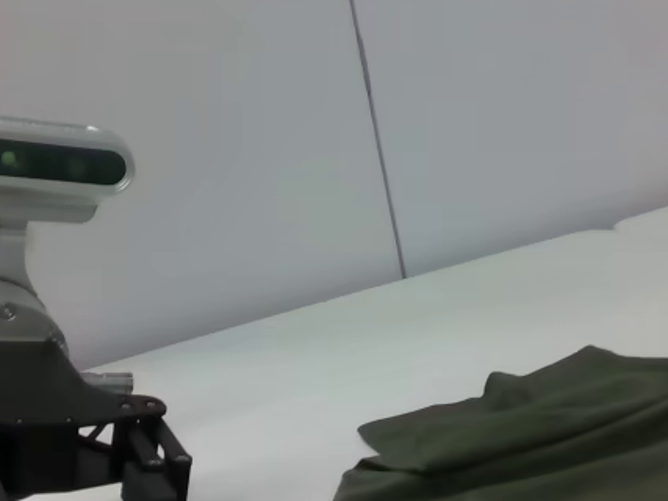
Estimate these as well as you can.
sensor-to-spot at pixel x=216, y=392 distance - 0.730 m
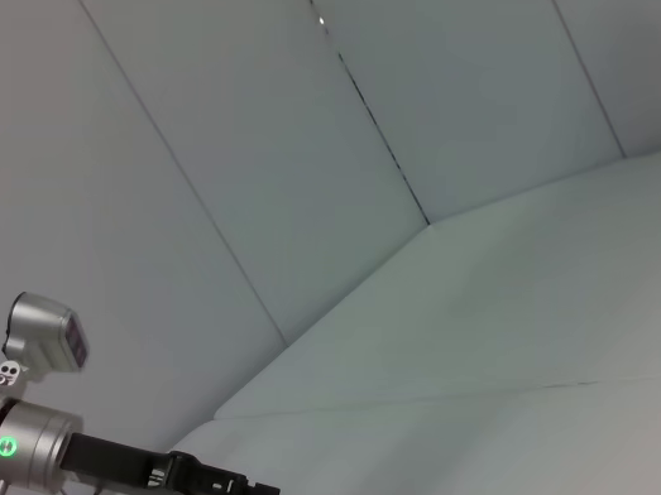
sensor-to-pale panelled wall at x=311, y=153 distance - 1.304 m
